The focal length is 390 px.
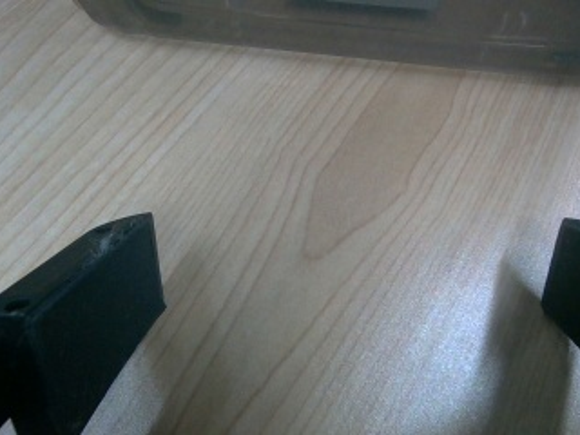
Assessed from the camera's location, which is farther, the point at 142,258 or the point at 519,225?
the point at 519,225

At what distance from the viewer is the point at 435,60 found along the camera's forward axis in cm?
12.6

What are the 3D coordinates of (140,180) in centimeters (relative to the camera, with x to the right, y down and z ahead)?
(-4.2, -1.0, 11.3)

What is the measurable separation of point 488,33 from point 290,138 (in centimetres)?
8.0

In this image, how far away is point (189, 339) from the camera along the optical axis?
0.307 ft

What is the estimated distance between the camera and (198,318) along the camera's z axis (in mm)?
96

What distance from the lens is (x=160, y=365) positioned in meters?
0.09

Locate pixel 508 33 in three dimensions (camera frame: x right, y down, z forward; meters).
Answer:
(0.075, -0.063, 0.130)

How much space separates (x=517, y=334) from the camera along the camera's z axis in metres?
0.09

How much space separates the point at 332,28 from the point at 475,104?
0.180ft

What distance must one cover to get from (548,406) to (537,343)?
13mm

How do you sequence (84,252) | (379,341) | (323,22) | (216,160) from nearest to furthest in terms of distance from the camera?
1. (84,252)
2. (379,341)
3. (216,160)
4. (323,22)

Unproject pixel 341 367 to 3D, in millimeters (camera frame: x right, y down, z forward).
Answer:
(12, 34, 89)

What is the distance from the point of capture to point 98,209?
0.360 ft

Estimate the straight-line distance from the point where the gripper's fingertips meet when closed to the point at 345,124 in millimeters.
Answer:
36

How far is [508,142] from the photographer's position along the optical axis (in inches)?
4.38

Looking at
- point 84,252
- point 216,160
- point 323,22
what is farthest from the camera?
point 323,22

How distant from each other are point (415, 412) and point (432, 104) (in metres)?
0.09

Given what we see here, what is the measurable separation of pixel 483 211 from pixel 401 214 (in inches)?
0.87

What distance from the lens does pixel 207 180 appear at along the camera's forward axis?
0.366 feet

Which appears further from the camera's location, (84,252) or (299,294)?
(299,294)

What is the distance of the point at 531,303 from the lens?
9.2cm

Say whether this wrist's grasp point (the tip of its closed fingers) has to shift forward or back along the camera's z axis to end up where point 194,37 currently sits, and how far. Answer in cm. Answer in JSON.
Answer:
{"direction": "forward", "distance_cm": 2.2}

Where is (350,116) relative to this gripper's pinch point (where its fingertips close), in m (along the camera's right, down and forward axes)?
(0.001, -0.038, 0.005)

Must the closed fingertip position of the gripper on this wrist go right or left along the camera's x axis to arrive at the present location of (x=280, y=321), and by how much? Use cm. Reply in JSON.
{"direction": "left", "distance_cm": 1.9}

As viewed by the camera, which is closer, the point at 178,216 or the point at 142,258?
the point at 142,258
